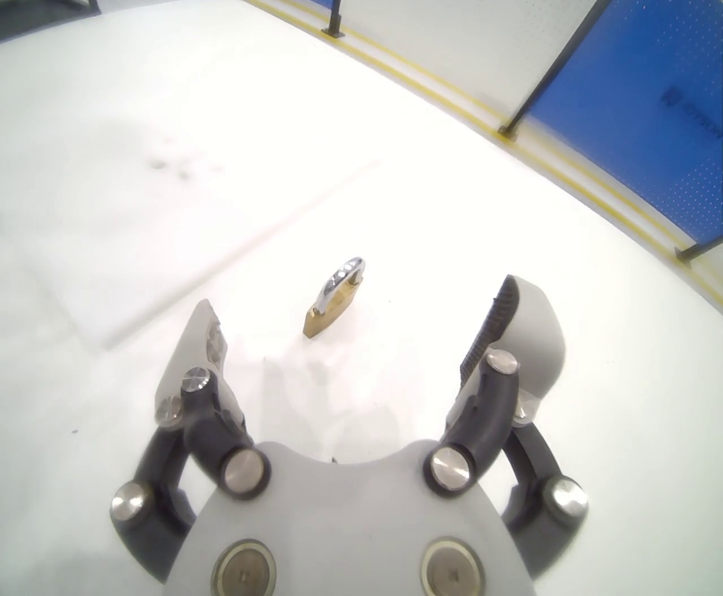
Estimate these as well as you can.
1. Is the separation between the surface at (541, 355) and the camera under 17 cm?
yes
